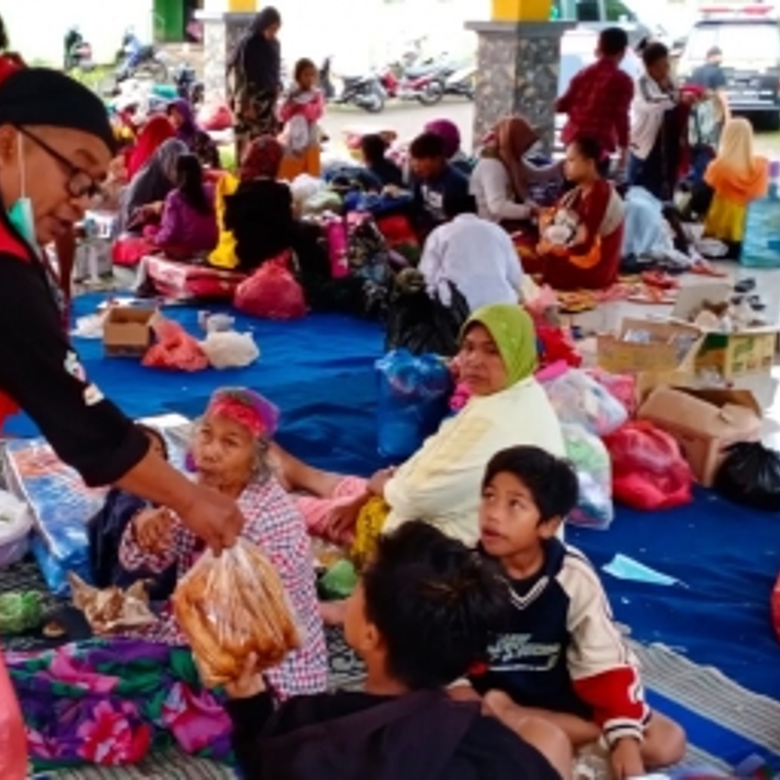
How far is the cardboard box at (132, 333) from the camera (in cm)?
641.8
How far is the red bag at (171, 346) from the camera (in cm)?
624.6
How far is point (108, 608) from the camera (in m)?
3.471
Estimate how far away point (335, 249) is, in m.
7.574
